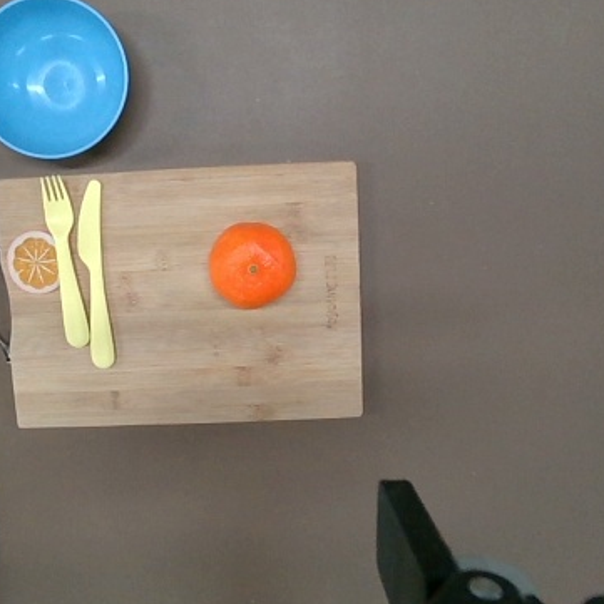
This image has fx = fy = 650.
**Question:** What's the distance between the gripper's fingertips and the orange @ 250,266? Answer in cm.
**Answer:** 37.2cm.

